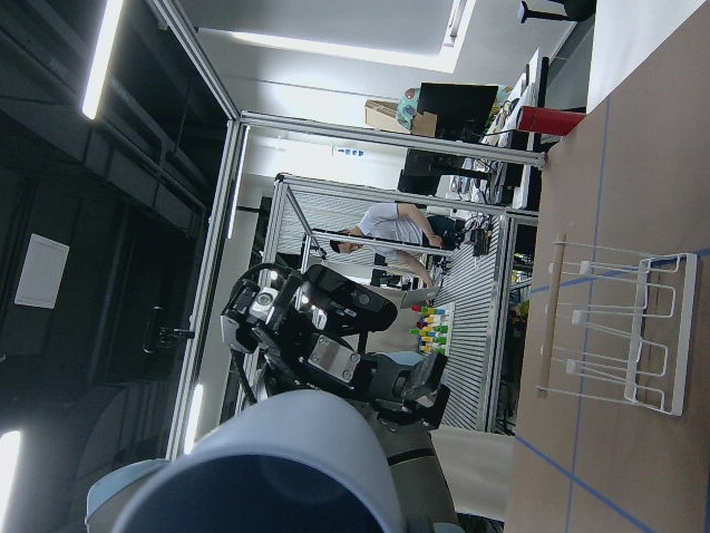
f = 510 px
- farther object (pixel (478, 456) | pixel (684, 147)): pixel (478, 456)
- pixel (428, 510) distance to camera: 49 cm
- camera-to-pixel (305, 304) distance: 49 cm
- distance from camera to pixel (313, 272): 47 cm
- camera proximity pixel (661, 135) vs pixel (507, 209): pixel (661, 135)
